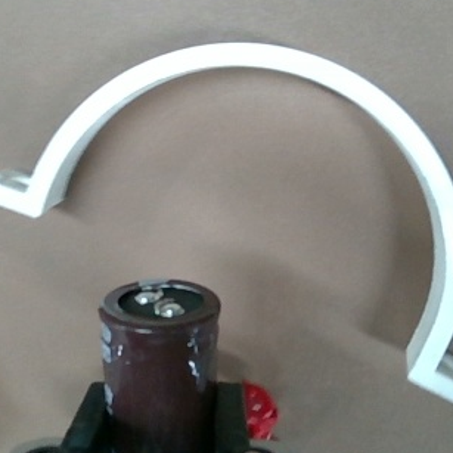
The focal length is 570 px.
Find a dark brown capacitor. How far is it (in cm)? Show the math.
Pixel: (161, 413)
Edge pixels: (108, 412), (214, 412)
Size in the image = 214 − 108 = 106 px
Real size ≈ 2.7 cm
Distance = focal length × real size ÷ size in the image = 570 × 2.7 ÷ 106 = 14.5 cm
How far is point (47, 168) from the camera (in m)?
0.211
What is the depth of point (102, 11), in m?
0.217
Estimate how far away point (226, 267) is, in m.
0.232
